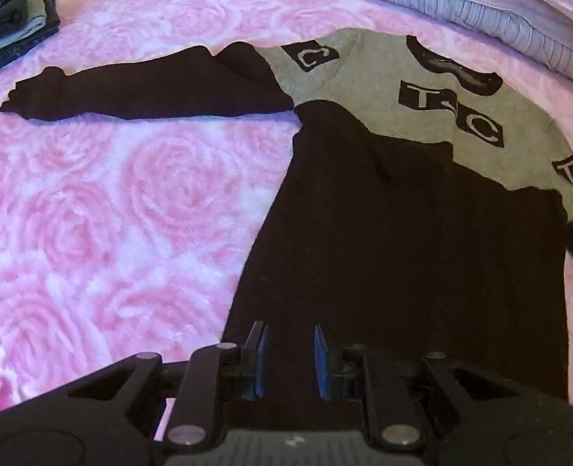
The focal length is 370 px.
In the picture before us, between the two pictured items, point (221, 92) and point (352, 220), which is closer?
point (352, 220)

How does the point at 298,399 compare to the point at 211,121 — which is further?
the point at 211,121

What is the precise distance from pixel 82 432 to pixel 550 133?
57.4 centimetres

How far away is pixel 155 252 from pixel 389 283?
189 mm

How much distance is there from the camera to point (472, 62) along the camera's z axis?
48.4 centimetres

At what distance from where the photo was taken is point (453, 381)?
77mm

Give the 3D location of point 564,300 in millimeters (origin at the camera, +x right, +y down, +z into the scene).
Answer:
(266, 63, 275)

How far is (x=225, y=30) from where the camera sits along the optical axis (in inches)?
18.61

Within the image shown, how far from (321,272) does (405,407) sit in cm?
20.0

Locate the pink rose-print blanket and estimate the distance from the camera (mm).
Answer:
(109, 206), 315 mm

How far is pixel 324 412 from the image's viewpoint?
0.223m

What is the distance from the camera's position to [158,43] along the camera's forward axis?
0.452 metres

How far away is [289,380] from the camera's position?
232mm

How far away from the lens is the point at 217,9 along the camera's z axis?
1.640ft

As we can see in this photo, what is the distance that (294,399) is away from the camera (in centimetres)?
22.5

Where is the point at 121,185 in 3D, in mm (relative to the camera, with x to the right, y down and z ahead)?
(-159, -46, 328)

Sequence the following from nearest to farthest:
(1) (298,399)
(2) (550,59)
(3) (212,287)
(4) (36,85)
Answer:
(1) (298,399) → (3) (212,287) → (4) (36,85) → (2) (550,59)

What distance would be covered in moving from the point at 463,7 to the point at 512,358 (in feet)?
1.826
